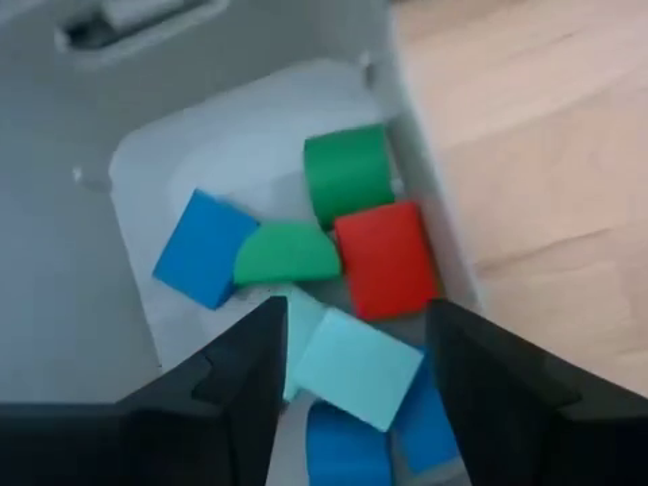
**If the blue cube at (x=201, y=249) is pushed straight away from the light teal block at (x=357, y=381), which way does the blue cube at (x=201, y=249) slide in the image, right or left?**
Left

**If the light teal block at (x=357, y=381) and the blue cube at (x=201, y=249) traded places, would the blue cube at (x=201, y=249) then be on the right or left of the light teal block at (x=357, y=381) in the photo?**
Right

**Turn the image a quarter turn anticlockwise: which of the blue cube at (x=201, y=249) or the light teal block at (x=357, y=381) is then nearer the right-hand edge?**
The light teal block

**Which of the red cube at (x=385, y=258) or the light teal block at (x=357, y=381) sits with a smaller gap to the image's lower border?**
The light teal block

